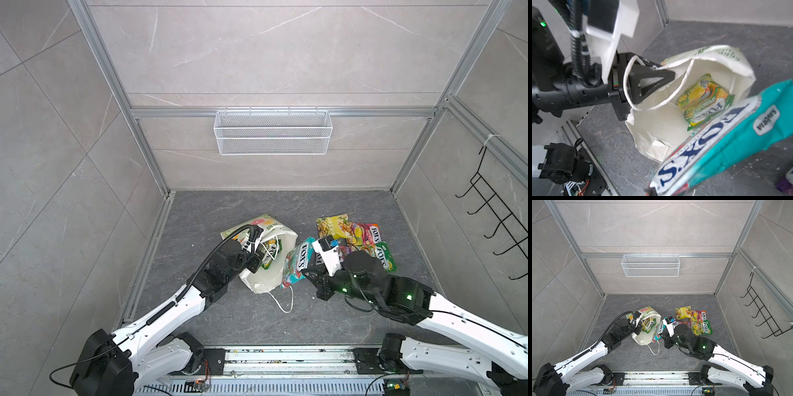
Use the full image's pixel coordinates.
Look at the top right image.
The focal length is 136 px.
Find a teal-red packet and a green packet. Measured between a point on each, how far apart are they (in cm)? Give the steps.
Teal-red packet: pixel (736, 131), depth ≈ 8.3 cm
Green packet: pixel (704, 102), depth ≈ 35.0 cm
Offset in the image plane ≈ 8.3 cm
Depth offset = 35.0 − 8.3 = 26.7 cm
Total distance = √(offset in the image plane² + depth offset²) = √(8.3² + 26.7²) = 28.0 cm
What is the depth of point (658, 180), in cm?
8.9
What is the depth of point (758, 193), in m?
0.276
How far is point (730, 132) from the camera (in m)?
0.083
